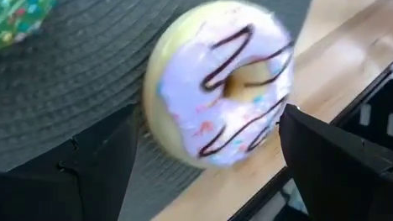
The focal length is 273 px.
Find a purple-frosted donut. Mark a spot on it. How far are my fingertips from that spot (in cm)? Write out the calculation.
Where the fingertips would meet: at (214, 119), depth ≈ 11.0 cm
Purple-frosted donut: at (221, 93), depth ≈ 12.7 cm
Ahead = object depth − fingertip depth = 12.7 − 11.0 = 1.7 cm
Right of the fingertips ≈ 0.5 cm
Down from the fingertips ≈ -0.9 cm
Straight-line distance = √(ahead² + right² + down²) = √(1.7² + 0.5² + (-0.9)²) = 2.0 cm
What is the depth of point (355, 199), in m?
0.064
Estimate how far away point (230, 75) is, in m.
0.132
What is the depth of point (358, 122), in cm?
51.1
